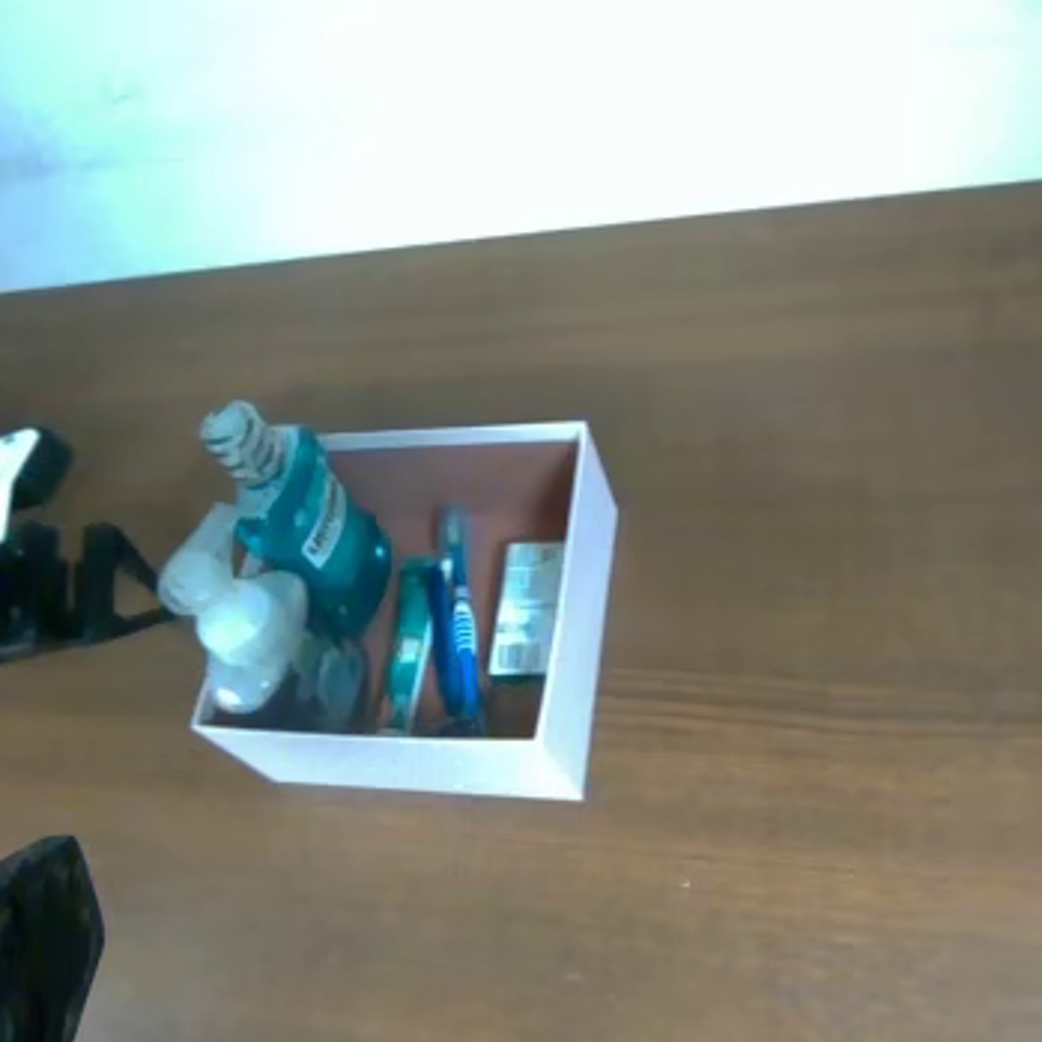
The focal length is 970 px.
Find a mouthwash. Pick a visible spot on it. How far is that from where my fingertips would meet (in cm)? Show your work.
Where the fingertips would meet: pixel (556, 889), depth ~ 9.5 cm
Mouthwash: pixel (312, 535), depth ~ 55.0 cm
Ahead = object depth - fingertip depth = 55.0 - 9.5 = 45.5 cm
Right of the fingertips ~ -14.0 cm
Down from the fingertips ~ -3.4 cm
Total distance = sqrt(ahead**2 + right**2 + down**2) = sqrt(45.5**2 + (-14.0)**2 + (-3.4)**2) = 47.7 cm
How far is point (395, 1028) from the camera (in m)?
0.489
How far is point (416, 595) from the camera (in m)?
0.617
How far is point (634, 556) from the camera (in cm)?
60.6
